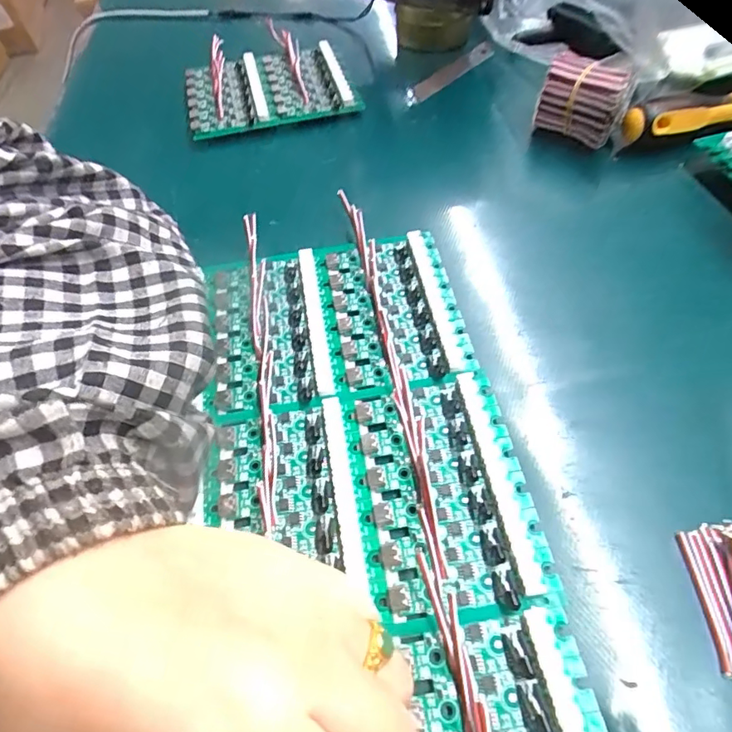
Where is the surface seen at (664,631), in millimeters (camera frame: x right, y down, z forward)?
(106, 94, 185)

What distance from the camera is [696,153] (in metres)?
0.318

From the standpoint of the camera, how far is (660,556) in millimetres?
200

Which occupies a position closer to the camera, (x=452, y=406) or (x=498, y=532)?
(x=498, y=532)

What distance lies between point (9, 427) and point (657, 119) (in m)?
0.360

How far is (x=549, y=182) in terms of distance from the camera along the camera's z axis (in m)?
0.401

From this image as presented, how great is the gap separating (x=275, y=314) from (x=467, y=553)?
15.3cm

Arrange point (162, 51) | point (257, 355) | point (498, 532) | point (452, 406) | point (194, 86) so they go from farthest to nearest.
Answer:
point (162, 51) > point (194, 86) > point (257, 355) > point (452, 406) > point (498, 532)

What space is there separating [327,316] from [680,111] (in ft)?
0.805

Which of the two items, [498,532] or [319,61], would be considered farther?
[319,61]

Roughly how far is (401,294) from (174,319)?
12.1 centimetres

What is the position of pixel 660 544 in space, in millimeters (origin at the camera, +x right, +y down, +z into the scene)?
(113, 69, 201)

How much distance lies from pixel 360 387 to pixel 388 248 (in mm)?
92

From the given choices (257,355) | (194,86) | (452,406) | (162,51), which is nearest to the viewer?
(452,406)

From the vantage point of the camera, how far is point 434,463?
8.79 inches

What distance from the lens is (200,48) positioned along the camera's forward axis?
19.19 inches

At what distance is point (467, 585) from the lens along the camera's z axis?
0.196m

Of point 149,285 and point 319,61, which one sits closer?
point 149,285

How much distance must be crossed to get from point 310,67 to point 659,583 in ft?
1.347

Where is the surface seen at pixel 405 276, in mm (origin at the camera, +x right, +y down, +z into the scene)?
(21, -48, 283)

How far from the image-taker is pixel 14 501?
0.143 m

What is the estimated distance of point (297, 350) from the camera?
0.262 metres

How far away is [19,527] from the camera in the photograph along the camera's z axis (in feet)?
0.453
